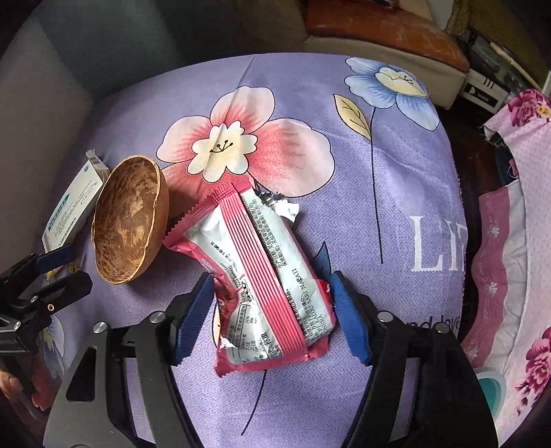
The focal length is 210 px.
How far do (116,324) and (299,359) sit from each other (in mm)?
156

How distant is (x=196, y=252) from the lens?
117 mm

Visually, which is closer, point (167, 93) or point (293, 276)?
point (293, 276)

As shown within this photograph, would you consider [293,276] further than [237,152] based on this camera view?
No

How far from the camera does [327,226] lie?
13.3 centimetres

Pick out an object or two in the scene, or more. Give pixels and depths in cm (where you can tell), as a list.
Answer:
- box (72, 207)
- brown coconut-shell bowl (129, 220): 16.1 cm
- pink flowered cover (516, 241)
- teal bin (488, 385)

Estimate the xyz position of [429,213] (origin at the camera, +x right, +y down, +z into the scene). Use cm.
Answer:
(10.9, -0.6, 11.7)

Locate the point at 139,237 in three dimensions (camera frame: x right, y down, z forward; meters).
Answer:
(-0.112, 0.013, 0.154)

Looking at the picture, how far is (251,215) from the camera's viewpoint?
11.8cm

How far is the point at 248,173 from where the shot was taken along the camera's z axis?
0.153 meters

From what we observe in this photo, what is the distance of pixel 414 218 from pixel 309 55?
0.226 meters

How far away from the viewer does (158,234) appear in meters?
0.112

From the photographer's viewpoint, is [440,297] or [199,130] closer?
[440,297]

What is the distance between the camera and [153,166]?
134 mm

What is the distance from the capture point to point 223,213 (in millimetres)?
119

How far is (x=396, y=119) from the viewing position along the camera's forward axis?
0.492 ft

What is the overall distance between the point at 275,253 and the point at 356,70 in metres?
0.223

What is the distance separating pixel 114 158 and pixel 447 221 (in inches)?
13.39
